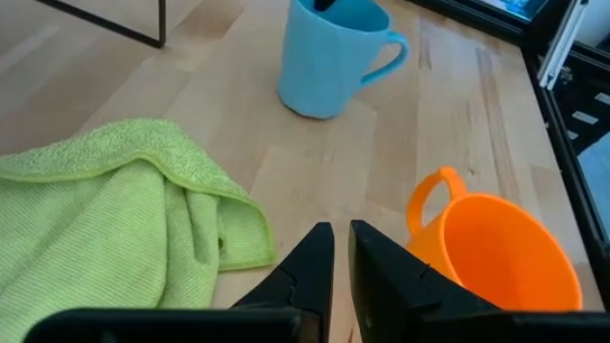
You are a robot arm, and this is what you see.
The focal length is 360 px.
**What's the distance from my viewpoint to the surface at (159, 107)?**
~12.3 in

**Okay, the surface at (386, 206) versus the surface at (513, 35): which one's closer to the camera?**
The surface at (386, 206)

**Work out how much farther the surface at (447, 14) lies from the camera than the surface at (275, 304) does.**
~21.7 in

**Can you estimate how far the surface at (400, 138) is from the surface at (275, 304)?**
~13.6 in

**Give me the depth of the surface at (400, 138).**
~15.0 in

**Less than 30 in between the lens and the surface at (36, 33)?**
Yes

**Please compute the straight-line distance between the surface at (36, 33) and the surface at (386, 206).**
~13.8 in

